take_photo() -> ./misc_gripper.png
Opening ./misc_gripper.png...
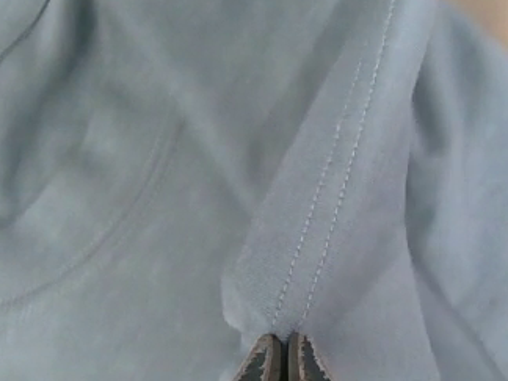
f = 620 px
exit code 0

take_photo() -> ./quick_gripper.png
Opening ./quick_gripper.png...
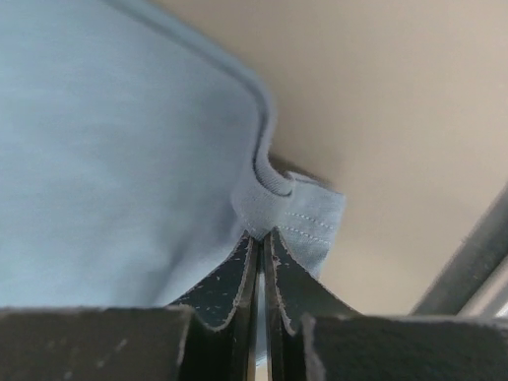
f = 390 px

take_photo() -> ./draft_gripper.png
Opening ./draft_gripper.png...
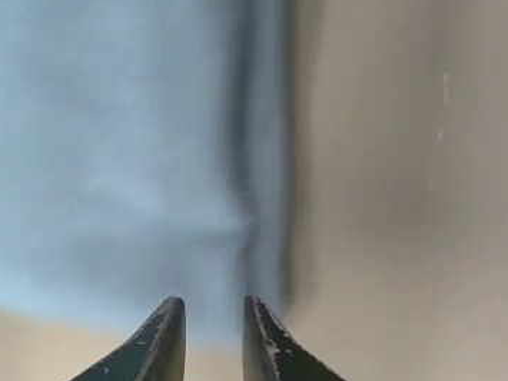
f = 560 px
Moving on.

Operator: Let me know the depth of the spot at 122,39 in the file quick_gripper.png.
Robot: Roughly 14.3cm from the viewpoint.
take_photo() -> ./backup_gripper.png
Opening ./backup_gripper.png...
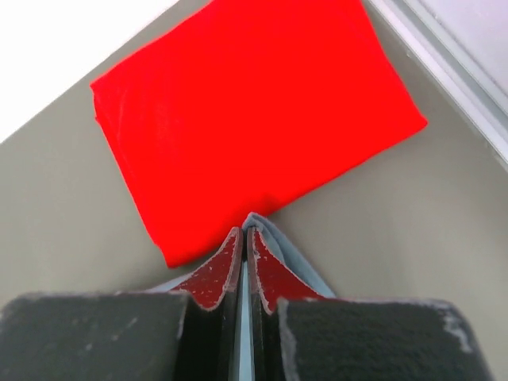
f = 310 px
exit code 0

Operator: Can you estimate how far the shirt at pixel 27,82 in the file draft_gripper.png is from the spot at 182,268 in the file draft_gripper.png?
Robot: The distance is about 8.2cm.
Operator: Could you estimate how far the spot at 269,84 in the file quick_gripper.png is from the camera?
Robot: 15.0cm, roughly.
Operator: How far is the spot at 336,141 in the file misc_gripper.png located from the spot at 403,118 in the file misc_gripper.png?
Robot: Somewhere around 2.3cm.
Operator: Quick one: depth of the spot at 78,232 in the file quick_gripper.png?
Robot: It's roughly 18.2cm from the lens.
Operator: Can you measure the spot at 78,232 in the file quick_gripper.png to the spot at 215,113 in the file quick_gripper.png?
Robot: Approximately 8.7cm.
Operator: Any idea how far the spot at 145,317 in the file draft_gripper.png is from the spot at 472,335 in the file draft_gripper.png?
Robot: Straight line: 10.7cm.
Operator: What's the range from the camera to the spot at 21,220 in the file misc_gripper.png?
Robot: Maybe 20.2cm.
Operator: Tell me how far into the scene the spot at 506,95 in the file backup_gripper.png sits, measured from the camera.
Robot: I'd say 24.1cm.
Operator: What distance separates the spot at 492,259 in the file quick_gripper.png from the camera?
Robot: It's 18.1cm away.
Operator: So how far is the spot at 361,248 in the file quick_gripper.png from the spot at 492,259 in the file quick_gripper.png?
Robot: Roughly 6.5cm.
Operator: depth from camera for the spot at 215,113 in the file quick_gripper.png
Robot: About 15.4cm.
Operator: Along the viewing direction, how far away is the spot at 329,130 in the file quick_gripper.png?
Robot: It's about 15.7cm away.
